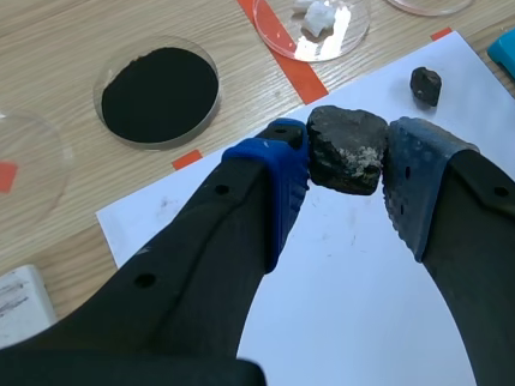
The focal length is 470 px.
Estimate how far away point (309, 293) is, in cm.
29.0
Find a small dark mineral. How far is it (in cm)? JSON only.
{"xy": [348, 138], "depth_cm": 13.8}
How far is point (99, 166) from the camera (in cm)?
32.2
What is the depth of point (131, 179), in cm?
31.8
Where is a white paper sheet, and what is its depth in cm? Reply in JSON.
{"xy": [352, 335], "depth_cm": 28.0}
